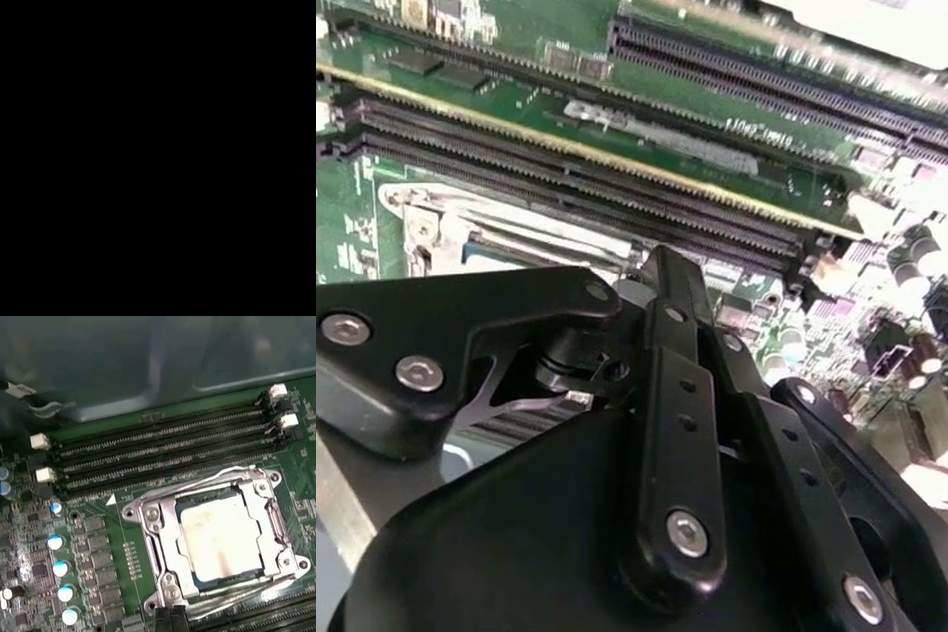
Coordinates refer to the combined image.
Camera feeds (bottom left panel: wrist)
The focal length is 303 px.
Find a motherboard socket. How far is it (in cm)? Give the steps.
Position in the image: (160, 552)
Opposite edges: (151, 563), (280, 514)
Span in the image = √((280 - 151)² + (563 - 514)²) = 138 px
Physical span ≈ 8.3 cm
Depth = focal length · physical span / span in the image = 303 · 8.3 / 138 = 18.2 cm
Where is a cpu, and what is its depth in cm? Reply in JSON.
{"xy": [221, 536], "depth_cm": 17.4}
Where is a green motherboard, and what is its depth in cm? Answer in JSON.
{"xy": [138, 575], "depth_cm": 17.5}
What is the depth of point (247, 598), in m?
0.173
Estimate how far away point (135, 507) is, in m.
0.181
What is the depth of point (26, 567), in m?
0.172
